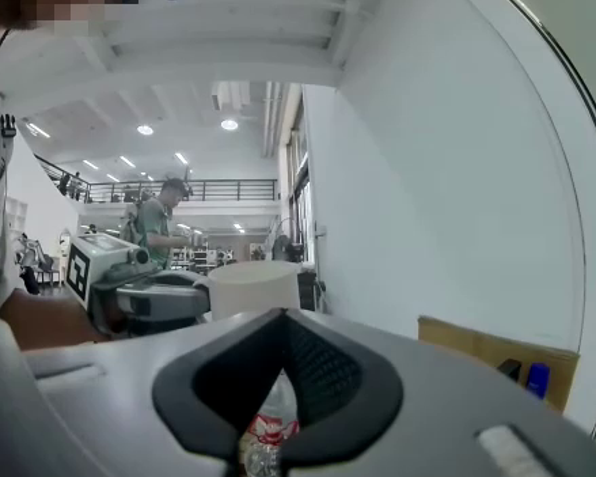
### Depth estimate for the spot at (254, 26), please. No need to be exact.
about 1.1 meters

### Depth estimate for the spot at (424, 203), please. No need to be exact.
about 0.8 meters

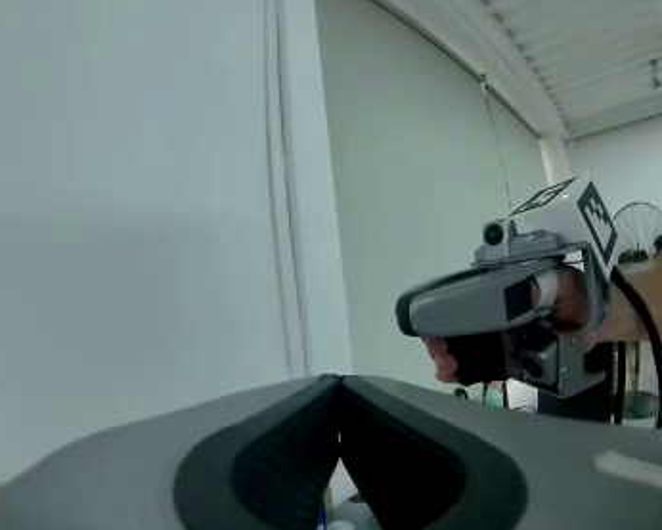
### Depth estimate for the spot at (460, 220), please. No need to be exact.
about 1.3 meters

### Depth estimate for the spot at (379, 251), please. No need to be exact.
about 1.0 meters

